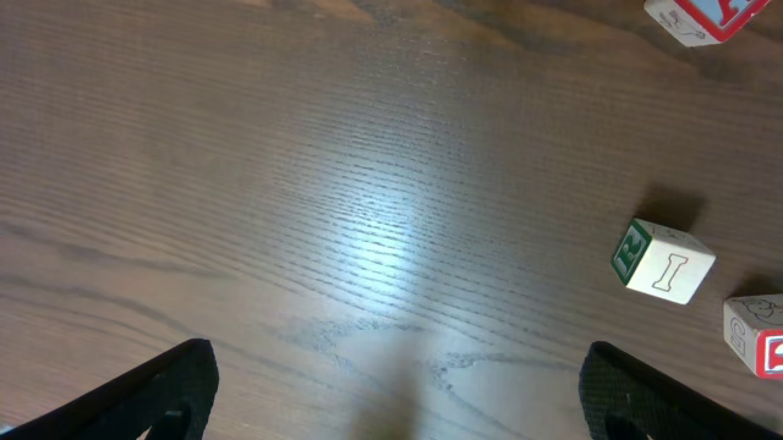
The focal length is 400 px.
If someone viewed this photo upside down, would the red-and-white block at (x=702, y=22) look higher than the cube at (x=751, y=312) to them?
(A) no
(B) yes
A
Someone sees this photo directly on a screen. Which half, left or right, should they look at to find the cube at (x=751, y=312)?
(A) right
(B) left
A
